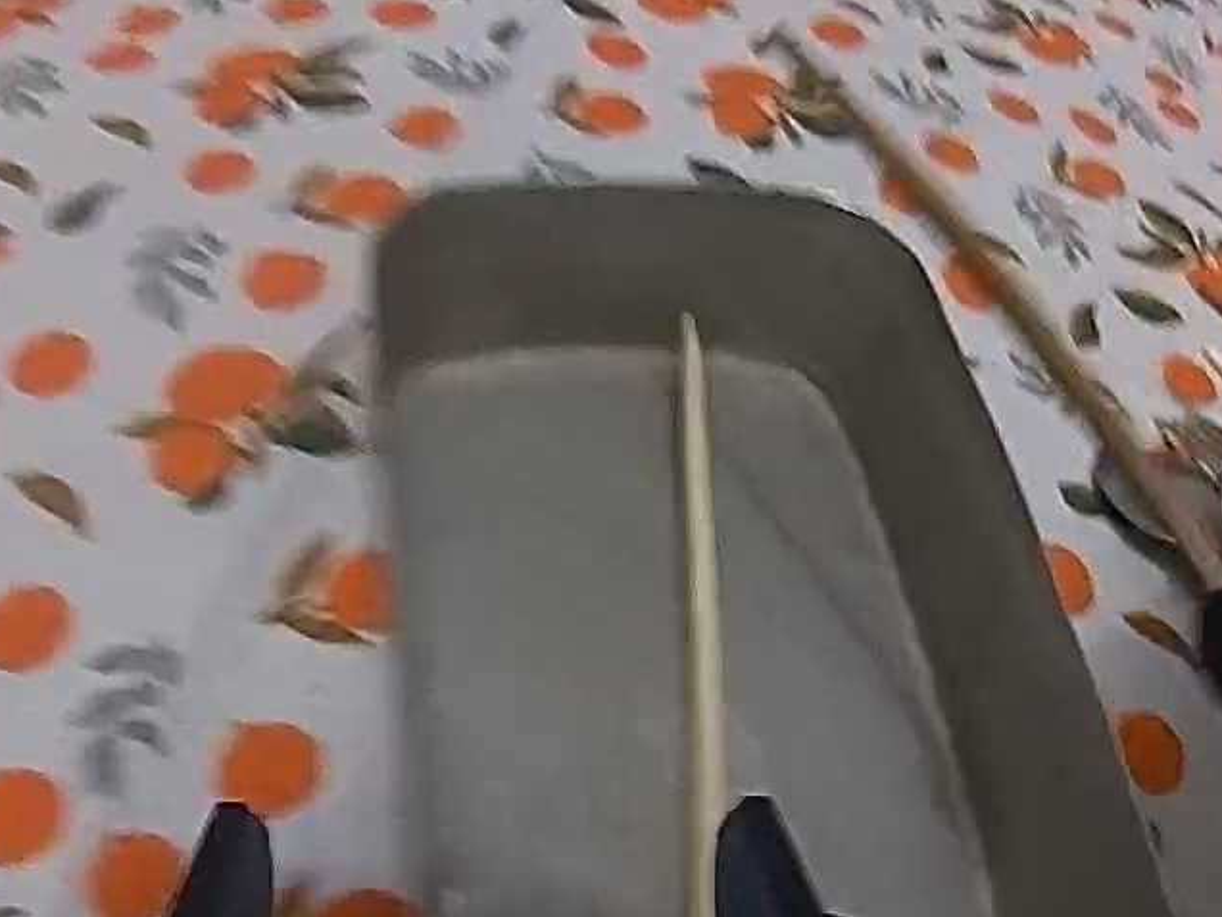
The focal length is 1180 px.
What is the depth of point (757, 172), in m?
0.346
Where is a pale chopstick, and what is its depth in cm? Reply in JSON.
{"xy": [702, 744], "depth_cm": 23.2}
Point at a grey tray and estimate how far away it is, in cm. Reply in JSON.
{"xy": [961, 458], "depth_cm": 23.2}
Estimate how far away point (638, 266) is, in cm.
27.0
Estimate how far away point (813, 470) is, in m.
0.277
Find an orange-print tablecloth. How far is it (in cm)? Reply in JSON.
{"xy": [41, 421], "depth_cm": 26.7}
